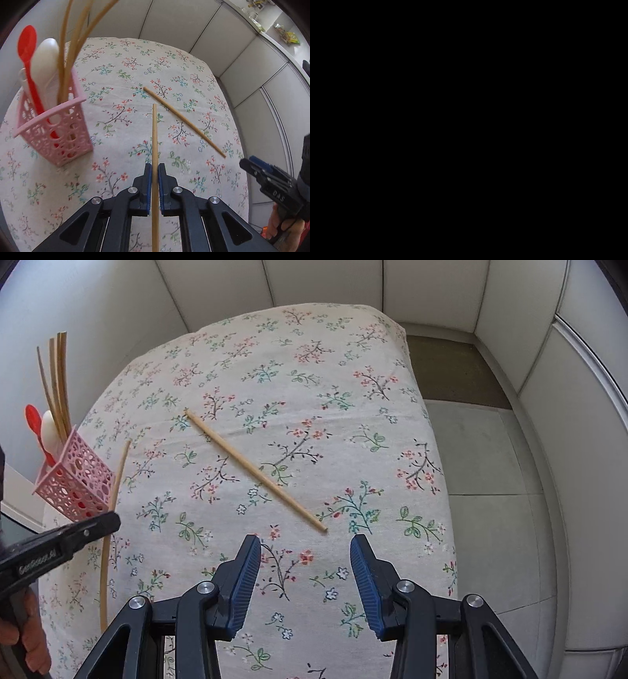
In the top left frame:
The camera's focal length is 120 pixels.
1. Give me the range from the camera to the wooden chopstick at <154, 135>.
around 145 mm
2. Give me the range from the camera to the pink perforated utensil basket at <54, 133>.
around 85 mm
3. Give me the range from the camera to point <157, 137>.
around 208 mm
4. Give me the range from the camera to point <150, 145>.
around 196 mm
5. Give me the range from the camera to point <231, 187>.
around 218 mm
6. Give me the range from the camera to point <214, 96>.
around 325 mm
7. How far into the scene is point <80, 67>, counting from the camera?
around 213 mm
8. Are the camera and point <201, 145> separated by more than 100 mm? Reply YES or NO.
YES
